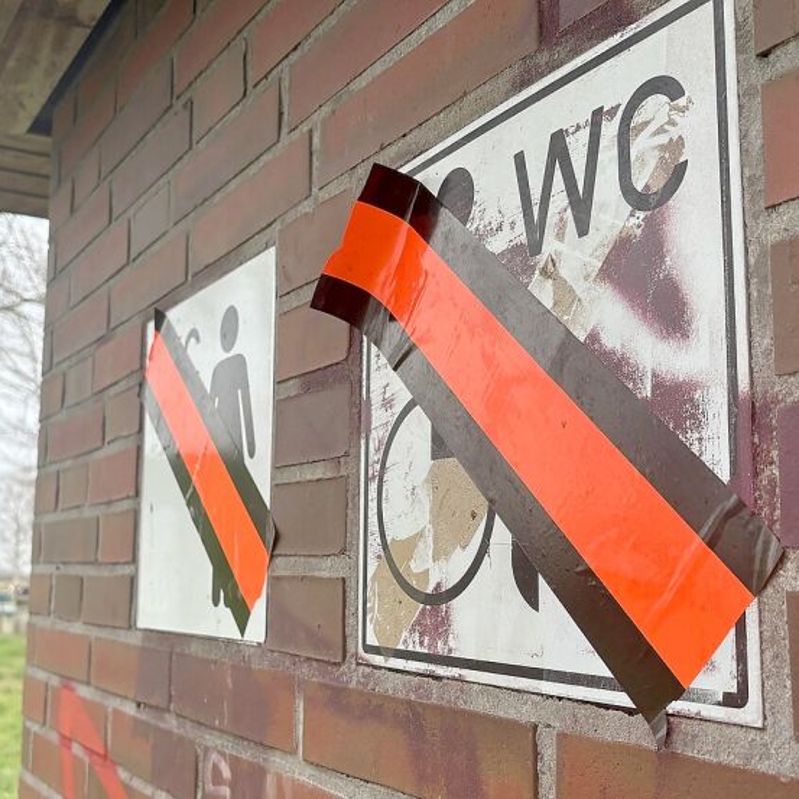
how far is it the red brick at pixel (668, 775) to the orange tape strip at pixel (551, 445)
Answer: Roughly 0.205 m.
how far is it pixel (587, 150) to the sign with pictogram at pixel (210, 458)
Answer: Roughly 0.550 m.
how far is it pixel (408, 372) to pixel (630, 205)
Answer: Roughly 0.222 m.
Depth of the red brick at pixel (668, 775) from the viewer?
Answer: 0.751 m from the camera.
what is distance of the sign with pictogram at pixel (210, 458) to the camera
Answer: That's 1.266 m.
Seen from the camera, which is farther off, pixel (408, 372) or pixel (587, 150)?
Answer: That would be pixel (408, 372).
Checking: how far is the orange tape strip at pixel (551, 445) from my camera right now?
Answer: Close to 0.833 m.
